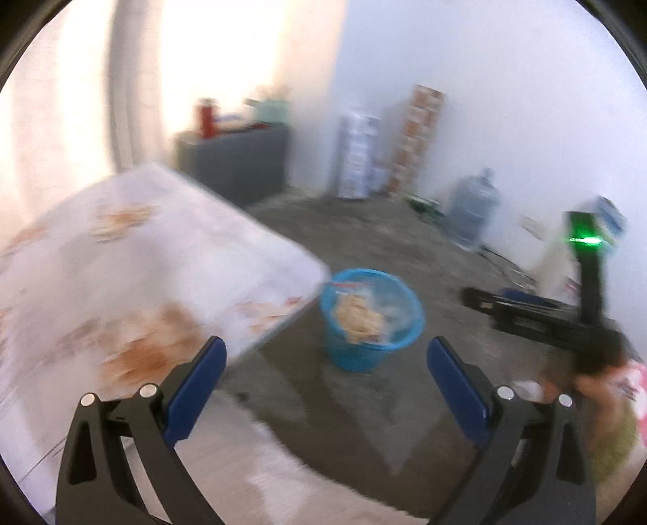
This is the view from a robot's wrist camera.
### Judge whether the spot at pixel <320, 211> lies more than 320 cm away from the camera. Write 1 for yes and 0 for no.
0

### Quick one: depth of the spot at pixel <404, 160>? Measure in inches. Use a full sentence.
From where the picture was taken, the spot at pixel <404, 160> is about 51.9 in away.

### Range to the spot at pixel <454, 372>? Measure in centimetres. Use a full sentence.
The depth of the spot at pixel <454, 372> is 7.7 cm.

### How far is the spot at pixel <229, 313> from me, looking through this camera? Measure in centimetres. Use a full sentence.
Relative to the camera, the spot at pixel <229, 313> sits at a depth of 20.4 cm.

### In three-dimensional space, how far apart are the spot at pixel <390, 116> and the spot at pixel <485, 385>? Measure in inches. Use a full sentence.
Taking depth into account, the spot at pixel <390, 116> and the spot at pixel <485, 385> are 68.3 in apart.

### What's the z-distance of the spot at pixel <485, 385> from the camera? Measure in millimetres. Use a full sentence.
The distance from the camera to the spot at pixel <485, 385> is 65 mm.

